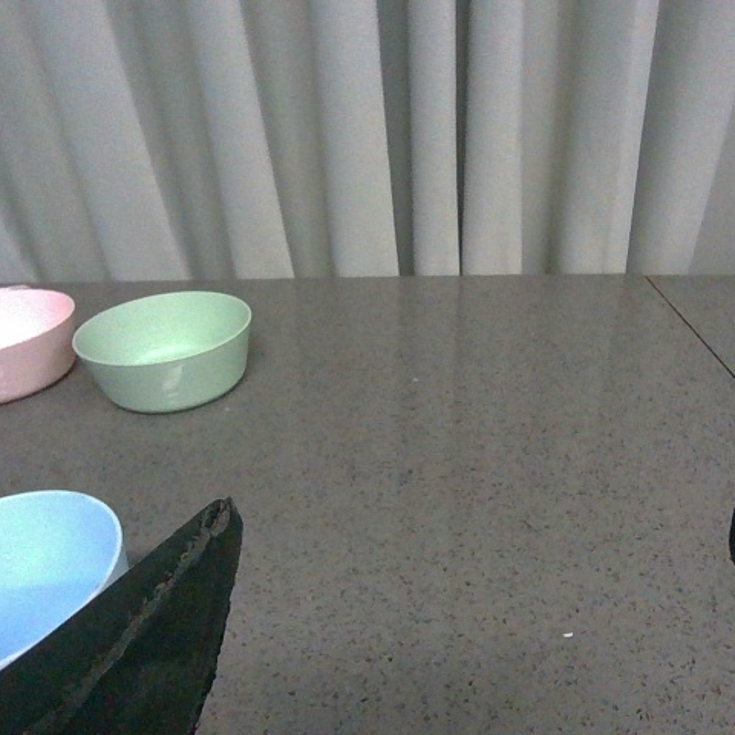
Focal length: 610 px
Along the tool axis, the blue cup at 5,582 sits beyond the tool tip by 8 cm.
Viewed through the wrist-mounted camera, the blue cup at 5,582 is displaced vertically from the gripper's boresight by 11 cm down.
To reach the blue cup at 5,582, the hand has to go left.
